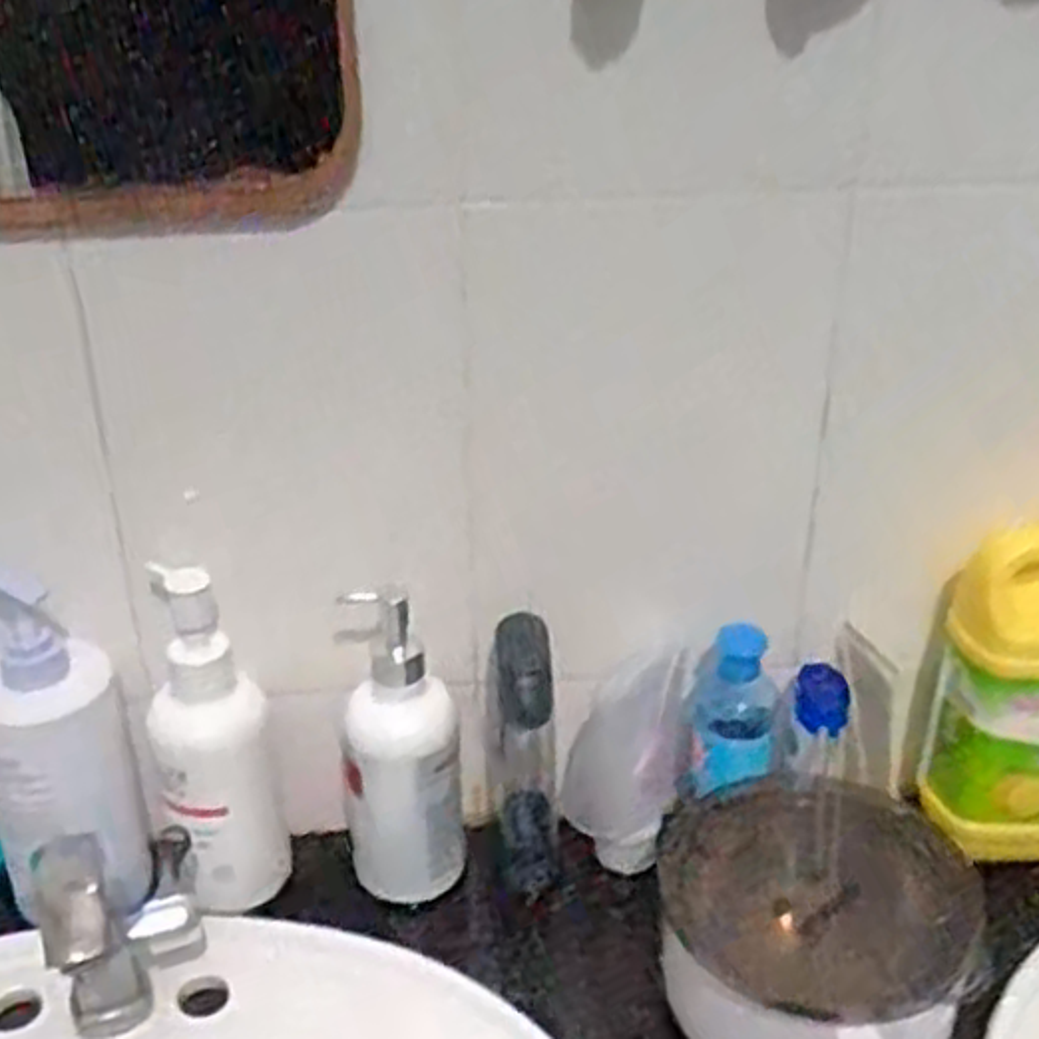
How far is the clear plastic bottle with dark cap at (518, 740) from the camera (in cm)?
73.8
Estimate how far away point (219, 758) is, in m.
0.677
